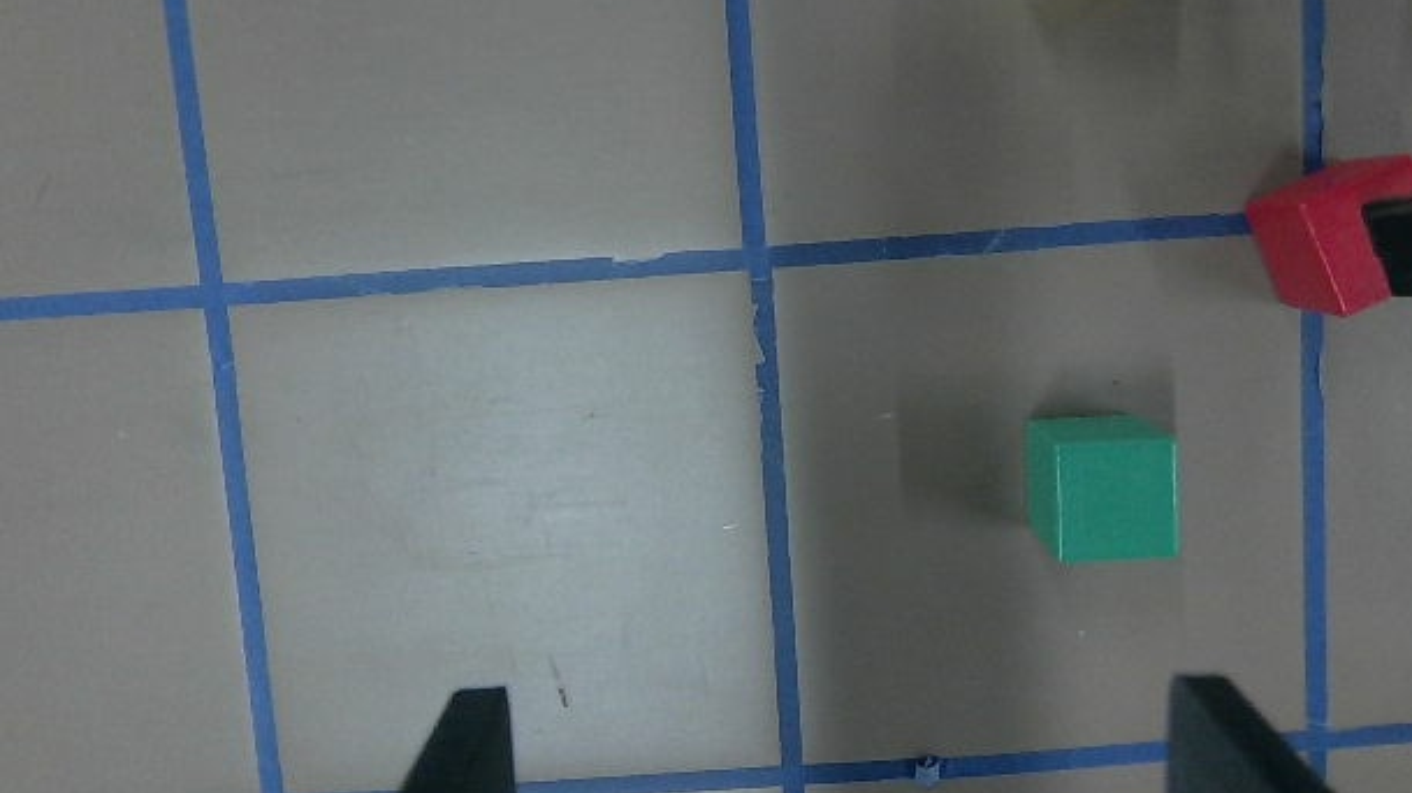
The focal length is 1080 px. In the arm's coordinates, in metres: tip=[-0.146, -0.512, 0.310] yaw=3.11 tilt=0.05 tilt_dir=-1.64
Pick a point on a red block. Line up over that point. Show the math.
Red block: at (1311, 233)
Going straight down, the gripper lands at: (781, 404)
Offset right in the image ~ 0.206 m
Offset up in the image ~ 0.070 m
Image right, in the arm's axes = (cos(yaw), sin(yaw)) = (cos(3.11), sin(3.11)) = (-1.000, 0.032)
Image up, in the arm's axes = (-sin(yaw), cos(yaw)) = (-0.032, -1.000)
Move = offset right * image right + offset up * image up = 0.206 * (-1.000, 0.032) + 0.070 * (-0.032, -1.000) = (-0.208, -0.063) m
Target = tip + move = (-0.146, -0.512) + (-0.208, -0.063) = (-0.354, -0.575) m
Distance to move = sqrt((-0.208)**2 + (-0.063)**2) = 0.217 m
Lined up already (within 0.02 m)? 0.217 >= 0.02, so no
